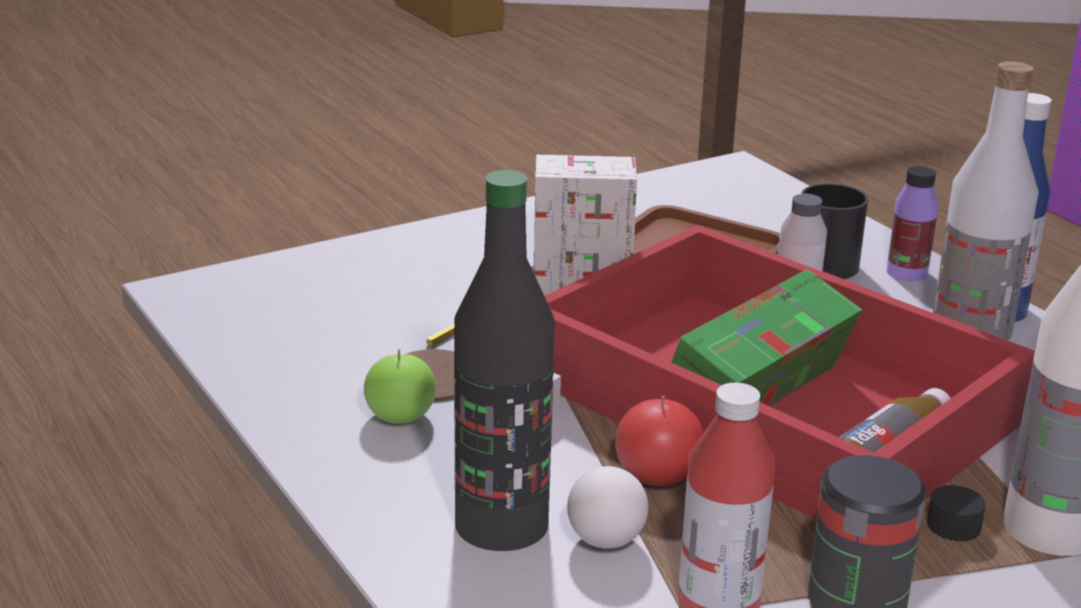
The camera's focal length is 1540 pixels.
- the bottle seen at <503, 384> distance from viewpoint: 3.7ft
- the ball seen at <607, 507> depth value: 3.9ft
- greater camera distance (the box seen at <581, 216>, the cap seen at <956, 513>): the box
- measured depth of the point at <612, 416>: 4.5ft
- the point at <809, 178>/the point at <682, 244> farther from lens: the point at <809, 178>
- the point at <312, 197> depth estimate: 11.1ft
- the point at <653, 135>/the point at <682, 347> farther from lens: the point at <653, 135>
